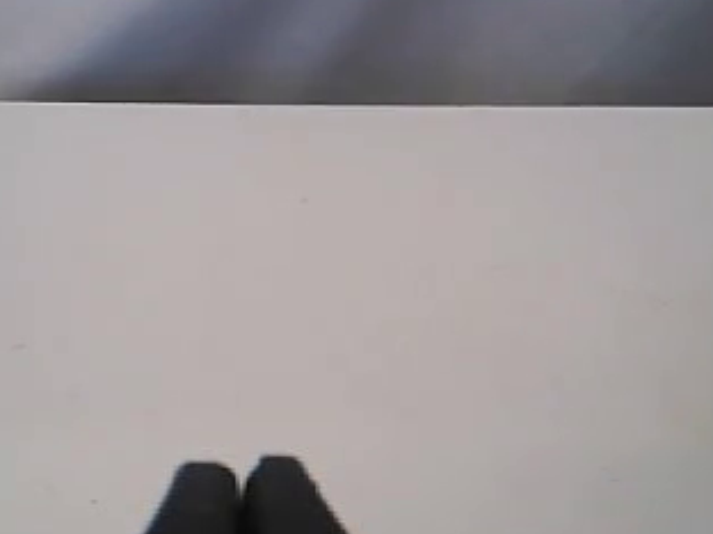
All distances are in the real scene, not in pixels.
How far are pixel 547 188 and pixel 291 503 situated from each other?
530mm

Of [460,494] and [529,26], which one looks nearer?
[460,494]

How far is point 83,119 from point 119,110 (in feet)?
0.09

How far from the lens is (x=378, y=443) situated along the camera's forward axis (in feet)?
1.38

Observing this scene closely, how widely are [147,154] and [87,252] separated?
0.12m

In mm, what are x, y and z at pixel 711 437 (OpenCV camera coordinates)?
(132, 64, 443)

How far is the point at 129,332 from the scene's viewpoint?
1.541 ft

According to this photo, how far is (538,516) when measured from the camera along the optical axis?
1.296 feet

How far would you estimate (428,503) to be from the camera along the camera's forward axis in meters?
0.40

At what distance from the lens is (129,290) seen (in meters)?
0.50

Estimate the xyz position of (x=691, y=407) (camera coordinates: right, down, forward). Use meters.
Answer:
(0.129, 0.055, 0.457)

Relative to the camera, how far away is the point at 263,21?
833mm

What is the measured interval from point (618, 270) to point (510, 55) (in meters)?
0.38

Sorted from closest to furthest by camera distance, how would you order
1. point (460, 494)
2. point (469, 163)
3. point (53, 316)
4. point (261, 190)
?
point (460, 494)
point (53, 316)
point (261, 190)
point (469, 163)

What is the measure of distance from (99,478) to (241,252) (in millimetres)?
170

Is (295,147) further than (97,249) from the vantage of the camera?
Yes

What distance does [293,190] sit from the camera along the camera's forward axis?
59.7cm

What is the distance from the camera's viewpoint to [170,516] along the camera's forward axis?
0.10 meters

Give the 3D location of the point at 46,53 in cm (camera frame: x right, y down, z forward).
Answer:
(-22.8, -15.8, 81.5)

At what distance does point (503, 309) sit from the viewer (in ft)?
1.67

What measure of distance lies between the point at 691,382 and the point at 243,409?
18.2cm

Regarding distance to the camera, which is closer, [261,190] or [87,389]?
[87,389]

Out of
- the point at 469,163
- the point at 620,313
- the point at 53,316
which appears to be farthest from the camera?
the point at 469,163
